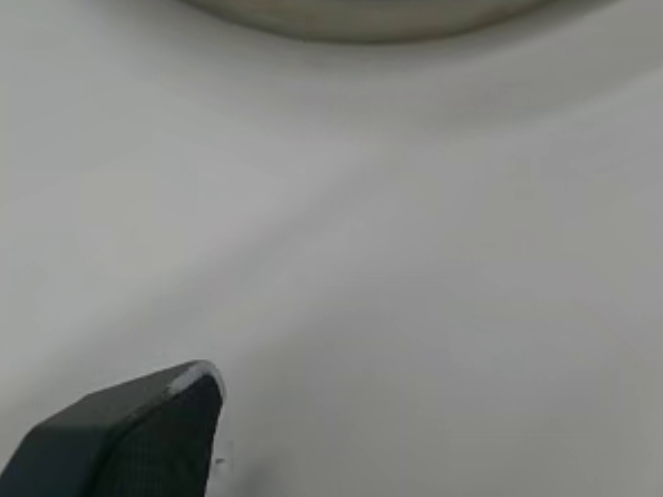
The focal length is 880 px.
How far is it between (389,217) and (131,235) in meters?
0.035

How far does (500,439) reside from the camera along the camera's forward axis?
0.109 m

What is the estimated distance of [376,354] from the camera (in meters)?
0.114

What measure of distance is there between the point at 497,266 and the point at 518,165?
17 millimetres

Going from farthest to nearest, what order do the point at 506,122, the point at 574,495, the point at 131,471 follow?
the point at 506,122, the point at 574,495, the point at 131,471

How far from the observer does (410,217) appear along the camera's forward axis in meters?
0.123

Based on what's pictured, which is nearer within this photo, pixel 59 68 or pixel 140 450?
pixel 140 450

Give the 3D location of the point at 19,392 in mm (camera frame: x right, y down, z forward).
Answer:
(-38, 18, 113)

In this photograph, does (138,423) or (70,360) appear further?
(70,360)

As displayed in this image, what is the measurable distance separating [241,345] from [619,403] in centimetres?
5.0

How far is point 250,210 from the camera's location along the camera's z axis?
0.123 meters

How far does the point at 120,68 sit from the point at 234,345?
45 mm

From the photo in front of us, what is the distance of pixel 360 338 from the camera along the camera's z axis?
11.5 centimetres

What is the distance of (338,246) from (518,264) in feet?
0.082

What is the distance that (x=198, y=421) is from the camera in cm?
9.9

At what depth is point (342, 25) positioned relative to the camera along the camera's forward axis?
0.443 feet

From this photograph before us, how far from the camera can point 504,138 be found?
5.08 inches

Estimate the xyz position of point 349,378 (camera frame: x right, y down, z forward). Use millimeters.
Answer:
(2, 17, 113)

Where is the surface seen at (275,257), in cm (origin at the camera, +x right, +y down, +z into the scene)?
(-0.7, 0.1, 12.0)

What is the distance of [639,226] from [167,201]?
0.066m

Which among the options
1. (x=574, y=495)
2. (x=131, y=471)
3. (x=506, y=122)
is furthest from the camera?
(x=506, y=122)

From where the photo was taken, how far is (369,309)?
0.117 meters

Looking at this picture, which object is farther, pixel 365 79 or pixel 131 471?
pixel 365 79
